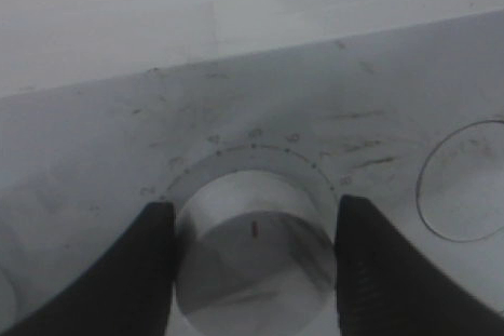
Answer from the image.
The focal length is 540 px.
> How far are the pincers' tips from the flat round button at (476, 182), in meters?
0.064
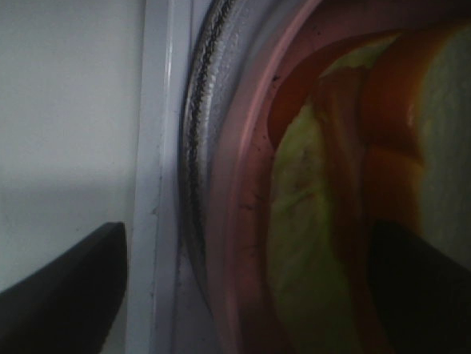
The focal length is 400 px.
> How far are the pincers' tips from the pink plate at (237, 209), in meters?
0.016
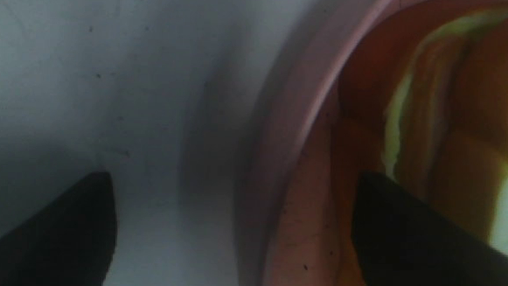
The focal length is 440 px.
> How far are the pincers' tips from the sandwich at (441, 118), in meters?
0.064
